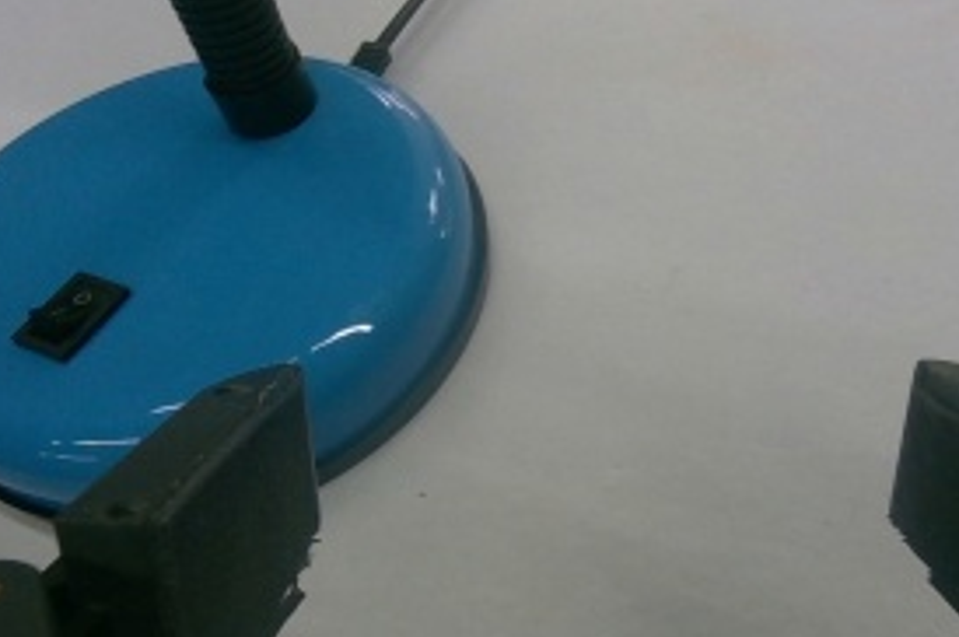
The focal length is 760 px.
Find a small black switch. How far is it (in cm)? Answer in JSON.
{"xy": [64, 320], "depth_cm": 16.0}
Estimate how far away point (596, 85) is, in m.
0.231
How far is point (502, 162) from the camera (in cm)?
21.6
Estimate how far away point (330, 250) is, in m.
0.169
